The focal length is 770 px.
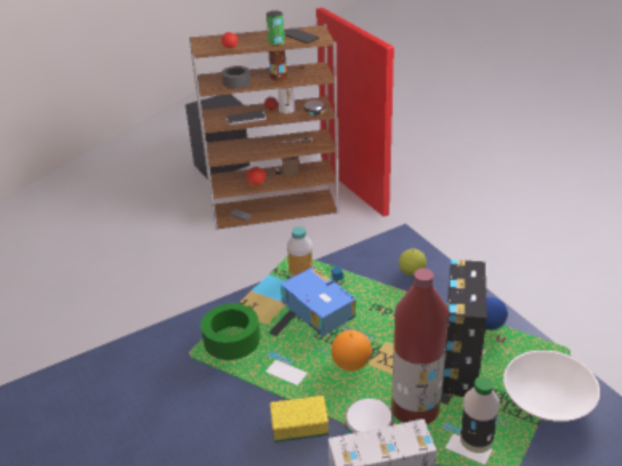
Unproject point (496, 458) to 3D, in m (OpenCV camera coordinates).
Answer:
(0.314, 0.384, 1.286)

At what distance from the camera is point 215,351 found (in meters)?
1.499

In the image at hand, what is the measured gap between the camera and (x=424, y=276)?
3.936ft

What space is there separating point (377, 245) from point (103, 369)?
0.663 meters

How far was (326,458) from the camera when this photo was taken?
130.8 cm

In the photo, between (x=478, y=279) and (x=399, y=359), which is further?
(x=478, y=279)

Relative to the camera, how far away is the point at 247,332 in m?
1.496

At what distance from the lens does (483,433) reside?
1.267m

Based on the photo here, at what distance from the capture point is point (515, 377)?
4.621ft

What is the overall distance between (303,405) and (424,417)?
8.34 inches

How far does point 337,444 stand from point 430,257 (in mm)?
645

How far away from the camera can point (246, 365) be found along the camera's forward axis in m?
1.490

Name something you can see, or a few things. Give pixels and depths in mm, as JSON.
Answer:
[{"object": "sponge", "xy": [298, 418], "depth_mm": 1332}, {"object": "box", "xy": [318, 301], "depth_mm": 1555}, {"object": "bottle", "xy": [298, 252], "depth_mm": 1643}, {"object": "can", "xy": [367, 415], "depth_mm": 1331}]

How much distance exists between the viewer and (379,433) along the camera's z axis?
48.24 inches

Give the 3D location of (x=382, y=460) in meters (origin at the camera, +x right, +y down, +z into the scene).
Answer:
(0.110, 0.352, 1.183)

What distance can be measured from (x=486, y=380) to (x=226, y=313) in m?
0.558
